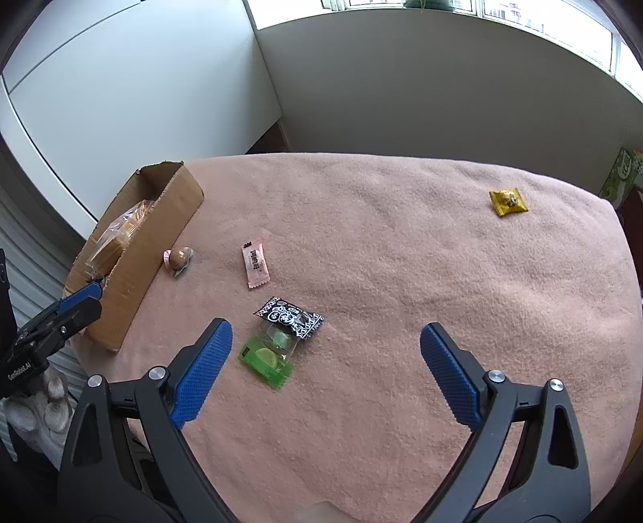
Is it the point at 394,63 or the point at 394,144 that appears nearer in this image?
the point at 394,63

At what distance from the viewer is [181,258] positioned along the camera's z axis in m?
0.253

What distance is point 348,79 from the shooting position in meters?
0.532

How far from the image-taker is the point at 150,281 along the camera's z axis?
25.7cm

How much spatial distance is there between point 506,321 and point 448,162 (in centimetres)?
19.2

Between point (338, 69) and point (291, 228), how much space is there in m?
0.534

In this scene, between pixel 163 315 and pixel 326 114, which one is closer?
pixel 163 315

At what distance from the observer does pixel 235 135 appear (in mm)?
570

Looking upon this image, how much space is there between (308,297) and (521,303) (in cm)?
18.5

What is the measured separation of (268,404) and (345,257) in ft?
0.459

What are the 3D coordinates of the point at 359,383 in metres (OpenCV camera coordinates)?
(0.027, 0.092, 0.161)

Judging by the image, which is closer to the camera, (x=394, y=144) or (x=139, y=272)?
(x=139, y=272)

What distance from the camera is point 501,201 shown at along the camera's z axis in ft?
0.657

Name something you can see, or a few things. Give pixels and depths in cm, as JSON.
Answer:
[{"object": "green packet", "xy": [267, 356], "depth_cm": 18.2}, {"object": "pink cloth", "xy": [402, 262], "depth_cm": 20.3}, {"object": "yellow candy", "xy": [508, 201], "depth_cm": 19.6}, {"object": "pink sachet", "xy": [254, 264], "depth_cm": 23.5}, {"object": "black-and-white packet", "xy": [289, 316], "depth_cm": 18.7}]

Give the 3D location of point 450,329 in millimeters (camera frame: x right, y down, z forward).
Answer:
(97, 56, 165)

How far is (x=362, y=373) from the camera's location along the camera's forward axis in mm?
165

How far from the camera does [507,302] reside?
0.159 metres

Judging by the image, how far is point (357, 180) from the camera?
0.872 feet
